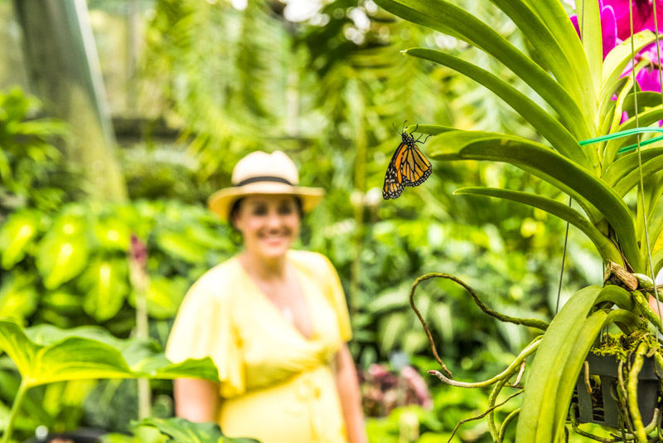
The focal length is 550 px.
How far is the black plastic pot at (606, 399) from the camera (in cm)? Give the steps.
Opposite edges: (576, 390), (659, 390)
True size ≈ 6.4 cm
Apparent size = 659 - 576 = 83 px
Depth = focal length · true size / apparent size = 550 · 6.4 / 83 = 42.4 cm
